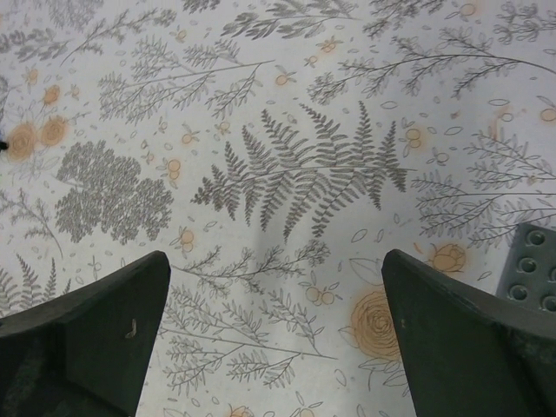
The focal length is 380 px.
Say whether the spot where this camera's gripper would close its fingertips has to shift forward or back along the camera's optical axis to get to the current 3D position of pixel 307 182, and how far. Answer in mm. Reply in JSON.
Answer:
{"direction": "forward", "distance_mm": 116}

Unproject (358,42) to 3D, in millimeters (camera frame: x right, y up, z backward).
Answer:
(58, 121, -273)

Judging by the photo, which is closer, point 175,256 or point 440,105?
point 440,105

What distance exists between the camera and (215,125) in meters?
0.297

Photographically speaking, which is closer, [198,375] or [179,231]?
[198,375]

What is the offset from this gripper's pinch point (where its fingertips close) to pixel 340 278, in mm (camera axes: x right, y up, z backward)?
(42, -26, -97)

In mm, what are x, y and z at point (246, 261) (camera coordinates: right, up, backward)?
(-23, -38, -268)

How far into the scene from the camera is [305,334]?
0.246 meters

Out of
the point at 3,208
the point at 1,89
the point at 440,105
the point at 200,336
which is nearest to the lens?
the point at 440,105

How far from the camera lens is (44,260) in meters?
0.325

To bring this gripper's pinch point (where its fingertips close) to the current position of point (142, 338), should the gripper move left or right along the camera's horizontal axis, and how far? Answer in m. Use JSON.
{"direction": "left", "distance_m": 0.042}

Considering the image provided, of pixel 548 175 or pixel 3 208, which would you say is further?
pixel 3 208

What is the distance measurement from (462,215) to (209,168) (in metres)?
0.181

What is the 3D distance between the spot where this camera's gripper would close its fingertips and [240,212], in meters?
0.131

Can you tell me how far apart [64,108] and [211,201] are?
0.186 m

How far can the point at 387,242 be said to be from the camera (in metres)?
0.241

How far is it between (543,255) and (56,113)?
0.402 metres

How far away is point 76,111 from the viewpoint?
345mm

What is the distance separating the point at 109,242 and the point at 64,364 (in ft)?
0.819

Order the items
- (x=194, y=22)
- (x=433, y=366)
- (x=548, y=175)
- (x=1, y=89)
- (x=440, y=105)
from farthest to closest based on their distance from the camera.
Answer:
(x=1, y=89) > (x=194, y=22) > (x=440, y=105) > (x=548, y=175) > (x=433, y=366)

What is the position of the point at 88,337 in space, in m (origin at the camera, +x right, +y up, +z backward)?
(-0.044, -0.030, -0.086)

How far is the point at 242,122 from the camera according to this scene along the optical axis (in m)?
0.290

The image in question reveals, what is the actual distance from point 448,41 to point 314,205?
0.143 meters

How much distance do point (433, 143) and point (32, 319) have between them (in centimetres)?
23.4

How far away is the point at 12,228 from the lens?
34.4 centimetres

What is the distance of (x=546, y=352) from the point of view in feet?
0.190

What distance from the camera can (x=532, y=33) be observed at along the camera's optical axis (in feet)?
0.779
